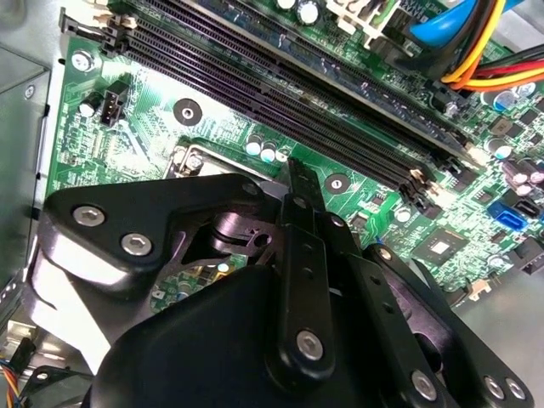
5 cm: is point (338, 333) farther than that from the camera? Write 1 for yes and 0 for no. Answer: 1
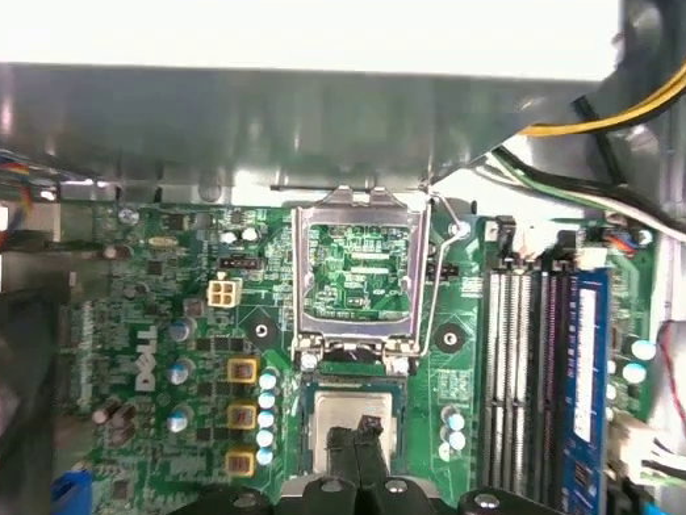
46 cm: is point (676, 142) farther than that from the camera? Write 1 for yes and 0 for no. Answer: 0
